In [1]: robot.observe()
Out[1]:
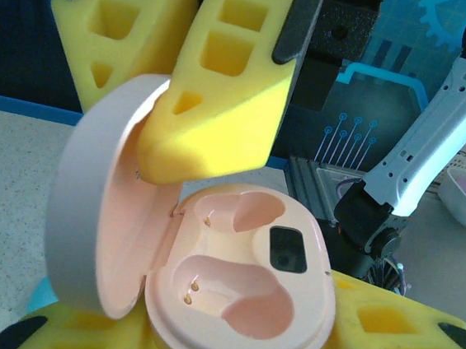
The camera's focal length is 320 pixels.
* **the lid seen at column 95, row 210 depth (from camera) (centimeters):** 4.6
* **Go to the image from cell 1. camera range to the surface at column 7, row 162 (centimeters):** 51.6
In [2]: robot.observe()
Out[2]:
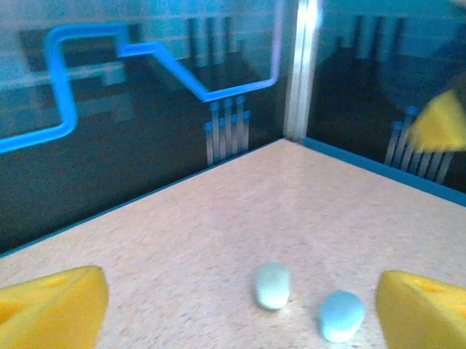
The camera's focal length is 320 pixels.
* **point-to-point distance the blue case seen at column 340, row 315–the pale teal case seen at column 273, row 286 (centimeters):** 7.9
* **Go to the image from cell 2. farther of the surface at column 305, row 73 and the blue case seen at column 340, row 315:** surface at column 305, row 73
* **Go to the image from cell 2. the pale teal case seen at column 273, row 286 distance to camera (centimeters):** 38.3
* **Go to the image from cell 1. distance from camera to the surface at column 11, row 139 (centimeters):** 56.5
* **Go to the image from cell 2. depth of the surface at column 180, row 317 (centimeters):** 37.6
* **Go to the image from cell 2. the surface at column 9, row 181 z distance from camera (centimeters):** 45.7
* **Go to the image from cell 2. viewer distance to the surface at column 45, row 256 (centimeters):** 46.2
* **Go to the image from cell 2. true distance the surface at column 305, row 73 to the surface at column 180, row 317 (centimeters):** 62.8
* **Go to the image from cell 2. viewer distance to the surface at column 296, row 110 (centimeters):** 82.9
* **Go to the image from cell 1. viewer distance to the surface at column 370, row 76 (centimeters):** 64.4
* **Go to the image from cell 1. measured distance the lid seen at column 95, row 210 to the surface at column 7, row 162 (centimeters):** 58.4
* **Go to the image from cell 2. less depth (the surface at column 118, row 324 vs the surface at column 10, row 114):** surface at column 118, row 324
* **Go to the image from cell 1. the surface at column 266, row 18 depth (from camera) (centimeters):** 6.9
